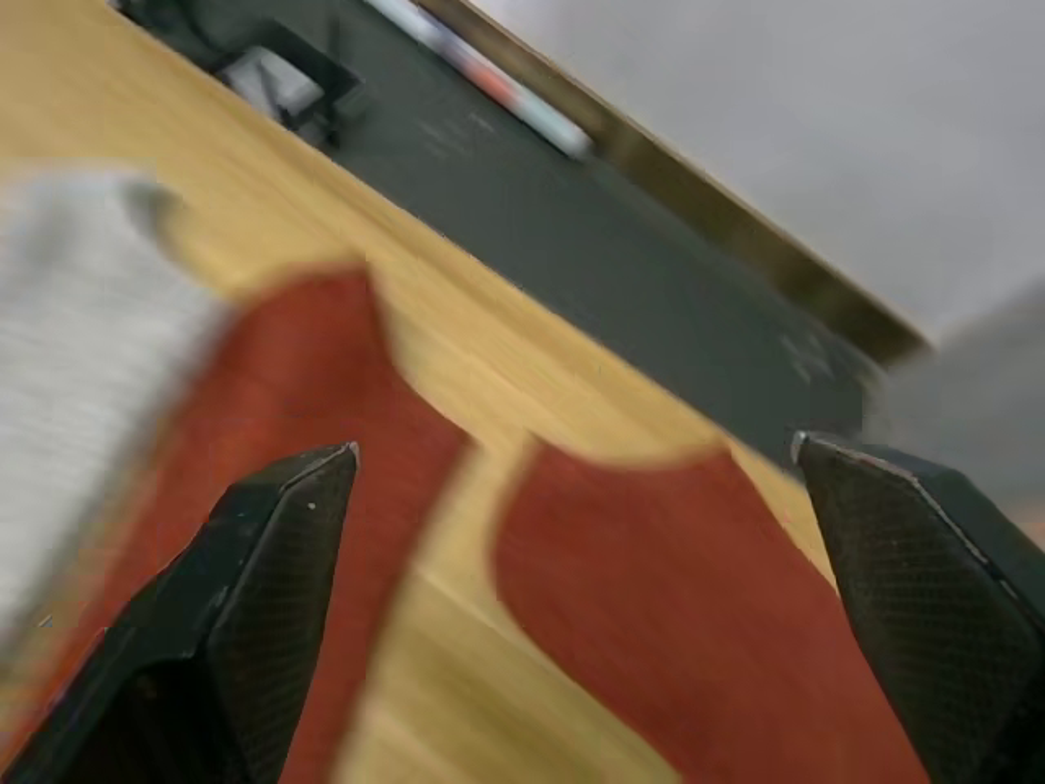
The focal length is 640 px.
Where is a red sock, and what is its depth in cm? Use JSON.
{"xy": [694, 605], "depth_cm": 18.3}
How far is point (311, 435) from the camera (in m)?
0.189
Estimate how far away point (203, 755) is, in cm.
6.1
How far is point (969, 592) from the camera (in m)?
0.065
